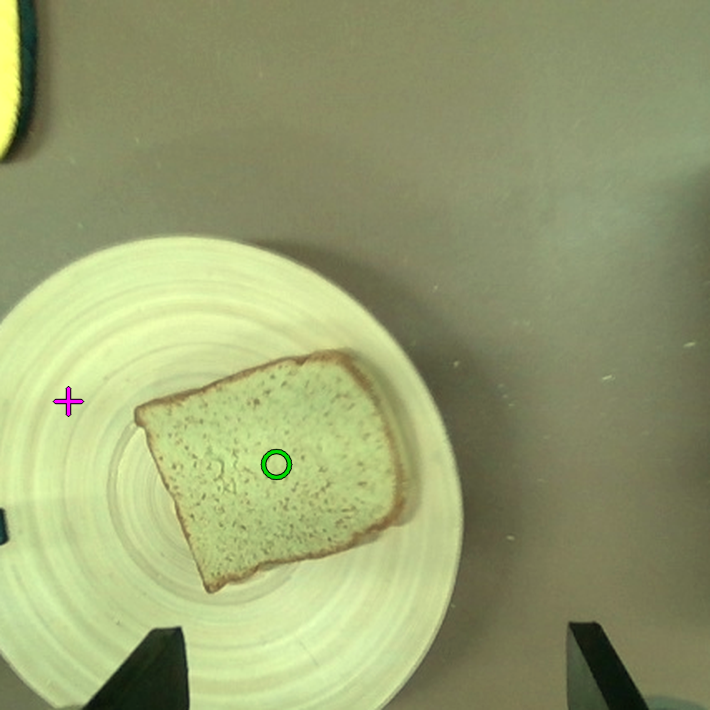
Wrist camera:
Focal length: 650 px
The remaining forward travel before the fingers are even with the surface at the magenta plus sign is 0.209 m.
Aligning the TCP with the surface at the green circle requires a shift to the left.
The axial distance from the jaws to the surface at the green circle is 0.181 m.
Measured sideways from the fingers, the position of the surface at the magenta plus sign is 0.188 m left.
